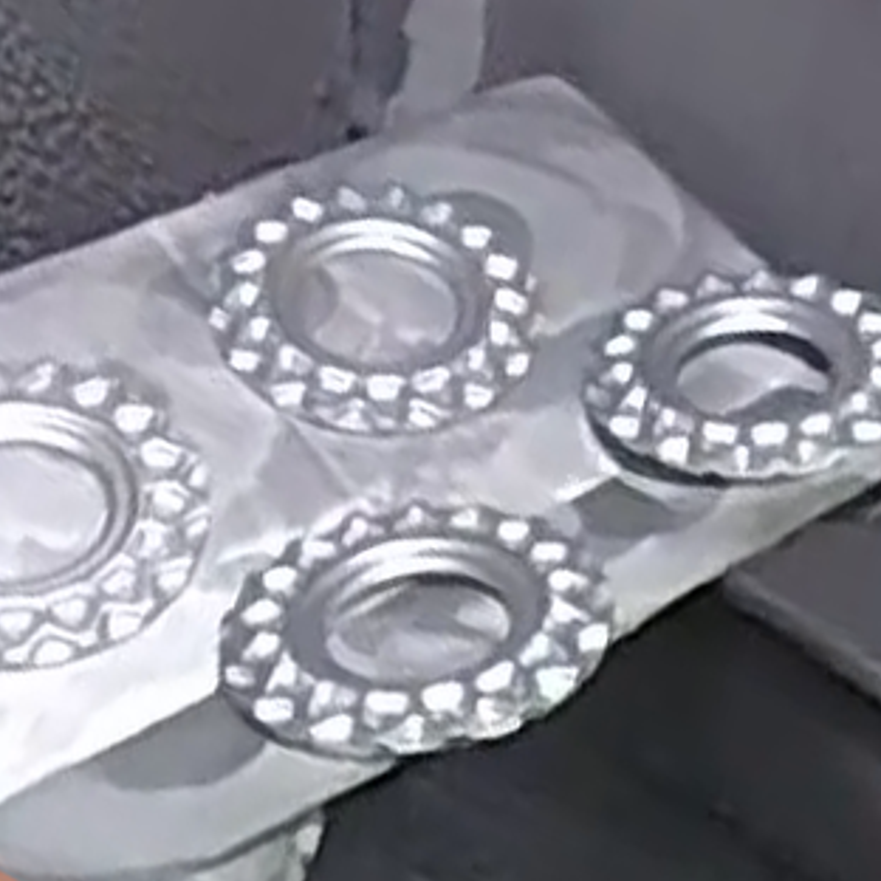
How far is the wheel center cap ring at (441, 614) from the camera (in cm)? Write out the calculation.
Edge pixels: (221, 629), (615, 629)
Real size ~ 17.2 cm
Apparent size = 615 - 221 = 394 px
Focal length ~ 2060 px
Distance from the camera = focal length * real size / apparent size = 2060 * 17.2 / 394 = 89.9 cm
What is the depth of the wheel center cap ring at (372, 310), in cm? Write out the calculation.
Edge pixels: (208, 312), (536, 312)
Real size ~ 17.2 cm
Apparent size = 536 - 208 = 328 px
Distance from the camera = focal length * real size / apparent size = 2060 * 17.2 / 328 = 108.0 cm
